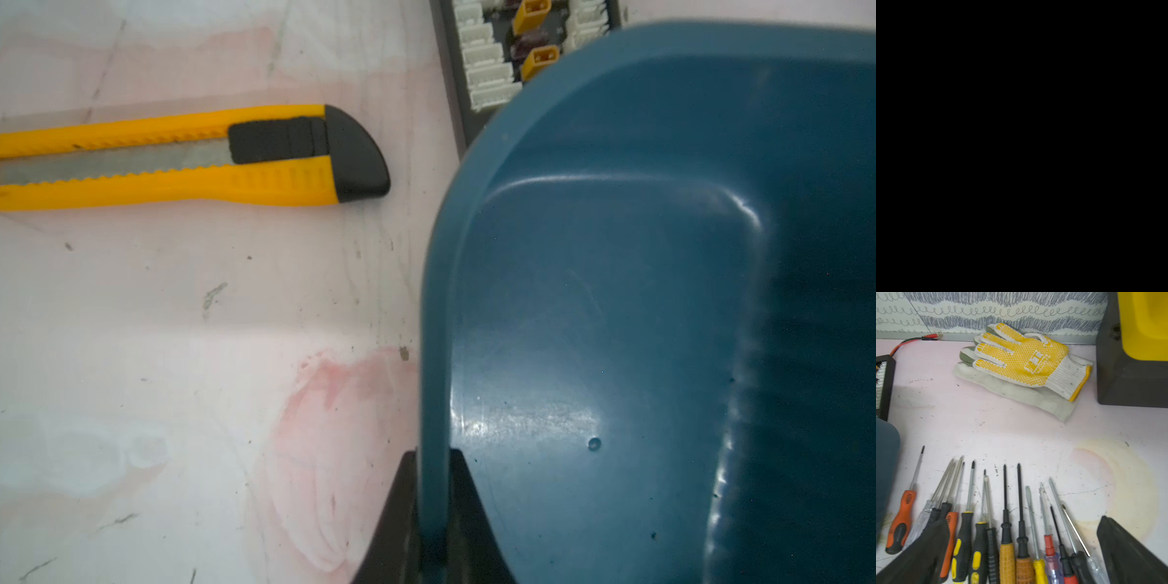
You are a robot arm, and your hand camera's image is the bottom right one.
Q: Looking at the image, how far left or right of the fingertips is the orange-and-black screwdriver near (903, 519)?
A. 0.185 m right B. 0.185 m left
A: B.
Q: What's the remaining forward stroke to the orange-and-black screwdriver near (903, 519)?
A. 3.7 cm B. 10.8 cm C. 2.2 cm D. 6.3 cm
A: B.
